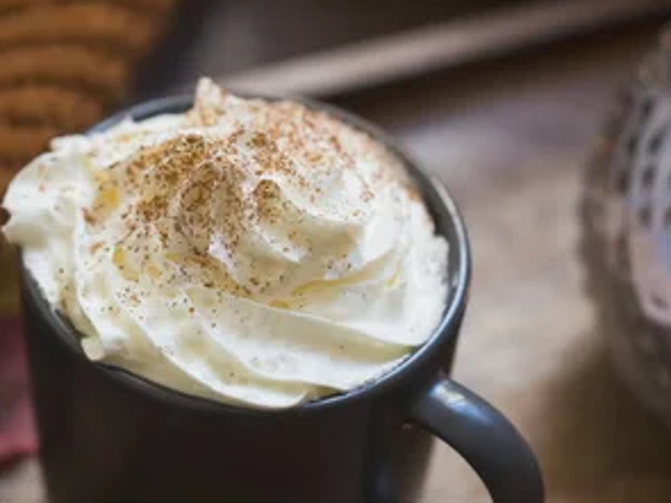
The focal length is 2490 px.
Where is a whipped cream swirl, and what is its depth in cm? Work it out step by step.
Position in the image: (233, 249)
Edges: (5, 208), (446, 285)
Span in the image = sqrt((446 - 5)^2 + (285 - 208)^2) = 448 px
Actual span: about 8.5 cm
Distance = focal length * actual span / span in the image = 2490 * 8.5 / 448 = 47.2 cm
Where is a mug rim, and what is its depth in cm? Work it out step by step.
Position in the image: (324, 403)
Edges: (28, 308), (469, 253)
Span in the image = sqrt((469 - 28)^2 + (308 - 253)^2) = 444 px
Actual span: about 8.7 cm
Distance = focal length * actual span / span in the image = 2490 * 8.7 / 444 = 48.8 cm
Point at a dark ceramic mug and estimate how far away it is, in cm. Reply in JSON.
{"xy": [262, 485], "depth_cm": 47.7}
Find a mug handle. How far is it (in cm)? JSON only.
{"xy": [494, 474], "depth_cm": 47.2}
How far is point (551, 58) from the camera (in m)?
0.641
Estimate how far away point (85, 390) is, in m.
0.475
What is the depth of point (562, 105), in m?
0.629
